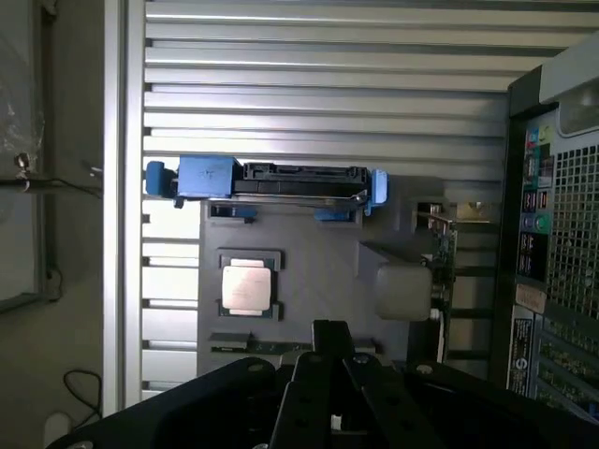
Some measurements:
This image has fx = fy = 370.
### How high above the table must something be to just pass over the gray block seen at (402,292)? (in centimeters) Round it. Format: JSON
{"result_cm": 15}

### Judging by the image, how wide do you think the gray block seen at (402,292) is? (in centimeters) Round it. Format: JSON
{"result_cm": 3}

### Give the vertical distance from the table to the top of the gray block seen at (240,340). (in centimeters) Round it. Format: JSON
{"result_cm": 3}

